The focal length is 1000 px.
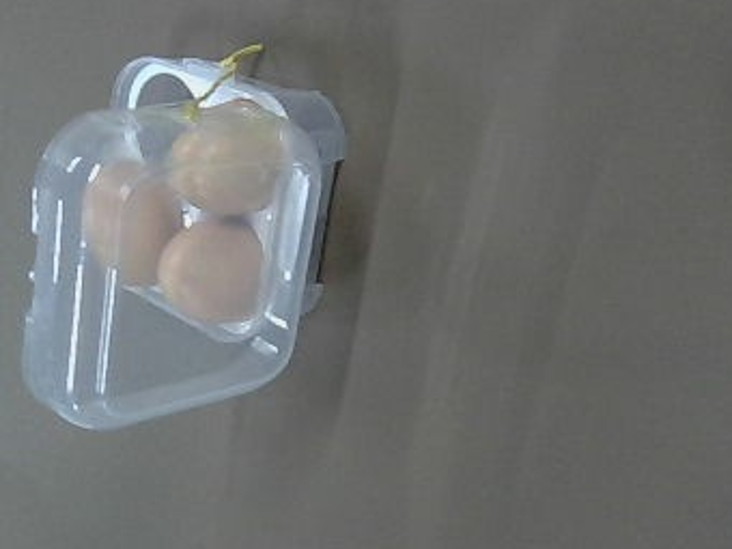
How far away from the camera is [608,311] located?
0.329 metres

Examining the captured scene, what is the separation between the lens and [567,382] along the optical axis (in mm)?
342

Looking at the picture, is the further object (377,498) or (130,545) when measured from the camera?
(130,545)

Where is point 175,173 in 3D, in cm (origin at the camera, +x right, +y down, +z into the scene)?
(-5.5, -3.0, 28.6)

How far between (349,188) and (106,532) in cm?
26.6

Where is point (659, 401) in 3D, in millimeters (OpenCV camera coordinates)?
(90, 39, 323)

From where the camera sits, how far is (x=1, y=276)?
1.865 ft

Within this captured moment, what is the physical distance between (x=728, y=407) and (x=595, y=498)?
57mm

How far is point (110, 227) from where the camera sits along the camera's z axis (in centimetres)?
27.8

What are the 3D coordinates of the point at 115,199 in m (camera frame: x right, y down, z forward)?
(-0.071, -0.021, 0.276)

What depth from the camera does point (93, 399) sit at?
29.3 centimetres

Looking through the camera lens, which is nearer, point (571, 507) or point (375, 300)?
point (571, 507)

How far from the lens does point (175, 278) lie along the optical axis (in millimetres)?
299

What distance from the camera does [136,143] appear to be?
0.927 feet

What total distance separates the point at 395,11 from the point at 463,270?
9.6cm

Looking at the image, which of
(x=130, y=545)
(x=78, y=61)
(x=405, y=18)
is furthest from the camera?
(x=130, y=545)

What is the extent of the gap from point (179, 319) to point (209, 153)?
0.053 m

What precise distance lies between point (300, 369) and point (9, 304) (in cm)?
23.3

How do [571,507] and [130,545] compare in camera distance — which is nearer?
[571,507]

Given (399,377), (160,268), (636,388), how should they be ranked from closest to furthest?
(160,268), (636,388), (399,377)

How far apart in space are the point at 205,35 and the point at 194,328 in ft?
0.552

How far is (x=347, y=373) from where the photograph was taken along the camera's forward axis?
404 millimetres

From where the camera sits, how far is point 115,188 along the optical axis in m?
0.276
